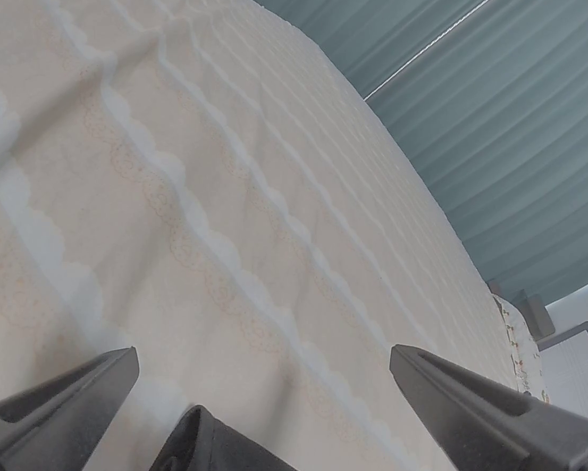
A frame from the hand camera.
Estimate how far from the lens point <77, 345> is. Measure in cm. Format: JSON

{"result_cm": 7.8}

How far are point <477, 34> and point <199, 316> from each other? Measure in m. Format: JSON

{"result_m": 1.680}

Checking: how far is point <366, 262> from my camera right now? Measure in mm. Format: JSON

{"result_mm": 285}

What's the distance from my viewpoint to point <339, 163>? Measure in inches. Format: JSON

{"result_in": 14.8}

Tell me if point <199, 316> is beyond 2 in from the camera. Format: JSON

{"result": true}

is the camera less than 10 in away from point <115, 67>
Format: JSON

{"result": true}

